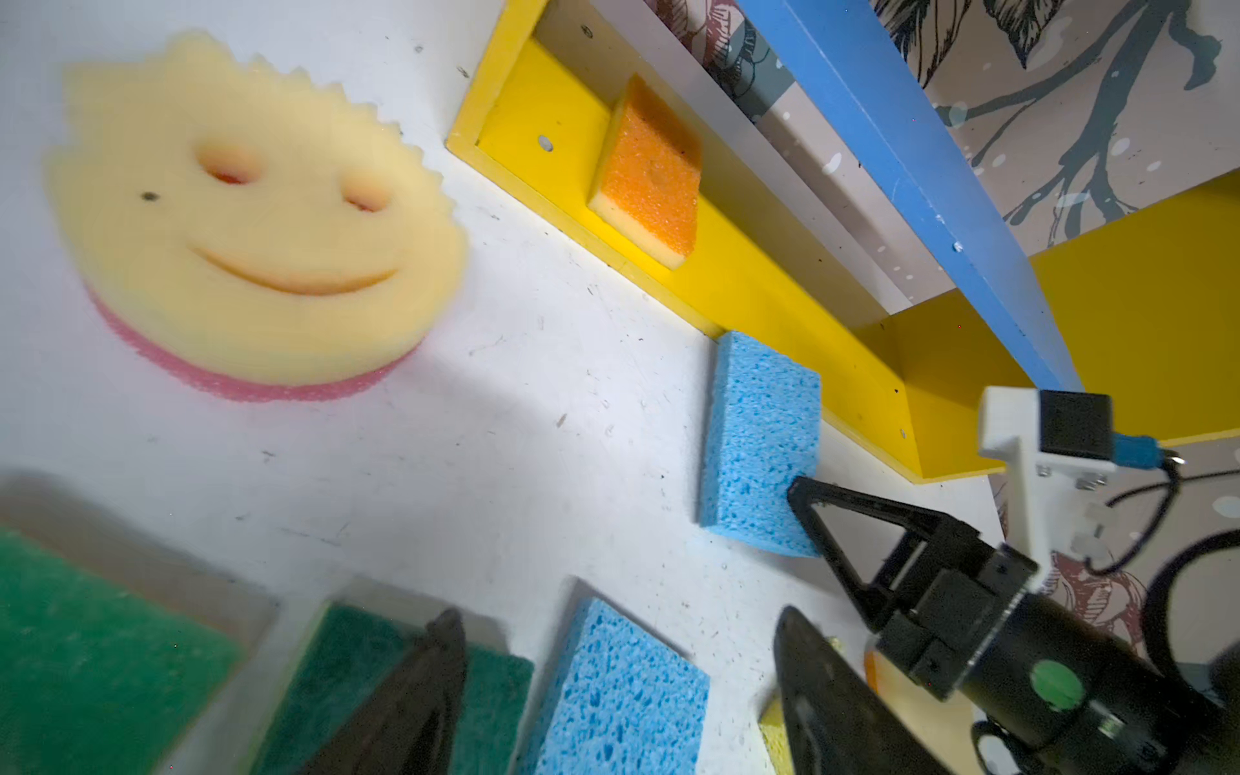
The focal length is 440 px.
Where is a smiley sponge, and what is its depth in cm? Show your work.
Position in the image: (256, 221)
Edges: (183, 379), (304, 74)
Span in the image = √((304 − 183)² + (379 − 74)²) = 328 px
True span ≈ 10.1 cm
Depth = focal length × true span ÷ span in the image = 440 × 10.1 ÷ 328 = 13.5 cm
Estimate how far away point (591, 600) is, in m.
0.182
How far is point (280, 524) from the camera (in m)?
0.137
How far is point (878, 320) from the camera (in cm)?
50.6
